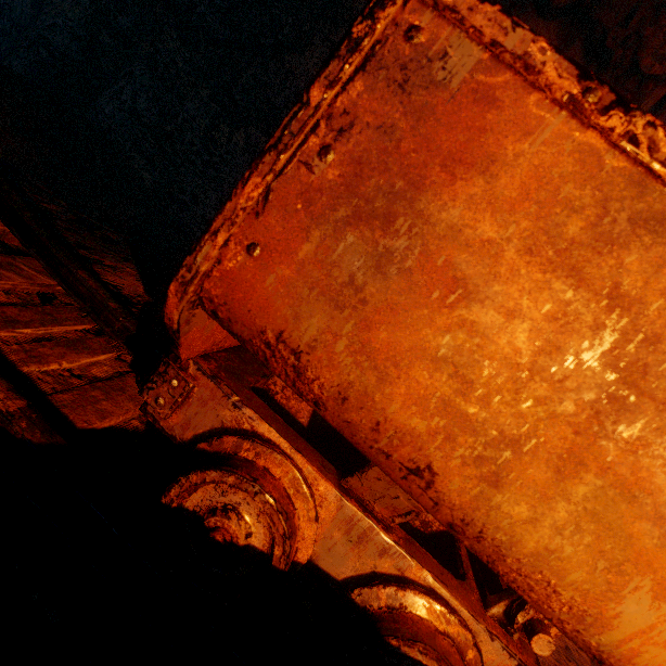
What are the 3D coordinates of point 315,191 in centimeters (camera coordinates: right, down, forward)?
(-3, -26, 63)

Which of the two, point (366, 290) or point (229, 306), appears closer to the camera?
point (366, 290)

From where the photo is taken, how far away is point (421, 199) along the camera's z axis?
23.6 inches

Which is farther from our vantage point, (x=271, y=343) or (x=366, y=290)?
(x=271, y=343)

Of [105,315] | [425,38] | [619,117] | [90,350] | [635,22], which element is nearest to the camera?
[619,117]

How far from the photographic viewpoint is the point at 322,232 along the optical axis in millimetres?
634

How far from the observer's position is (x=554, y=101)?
55cm

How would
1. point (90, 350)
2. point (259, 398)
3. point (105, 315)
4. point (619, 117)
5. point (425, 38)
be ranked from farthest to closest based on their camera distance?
point (105, 315)
point (90, 350)
point (259, 398)
point (425, 38)
point (619, 117)

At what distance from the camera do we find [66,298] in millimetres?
1694

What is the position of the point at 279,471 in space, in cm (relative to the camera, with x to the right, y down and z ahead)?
(-14, 35, 89)

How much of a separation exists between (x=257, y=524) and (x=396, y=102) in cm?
96

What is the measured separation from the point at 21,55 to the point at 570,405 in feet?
17.3

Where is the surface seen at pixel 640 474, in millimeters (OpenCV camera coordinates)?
(510, 234, 574)

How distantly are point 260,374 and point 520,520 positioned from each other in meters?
0.83

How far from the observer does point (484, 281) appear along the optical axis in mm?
592

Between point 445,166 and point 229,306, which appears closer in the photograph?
point 445,166

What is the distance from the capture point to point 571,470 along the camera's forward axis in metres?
0.59

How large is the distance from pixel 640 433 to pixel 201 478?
888mm

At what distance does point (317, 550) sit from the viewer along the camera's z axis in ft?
3.17

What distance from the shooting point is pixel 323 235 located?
63cm

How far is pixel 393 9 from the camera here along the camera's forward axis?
58 centimetres

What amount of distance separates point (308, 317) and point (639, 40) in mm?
3609

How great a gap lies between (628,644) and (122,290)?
236 centimetres
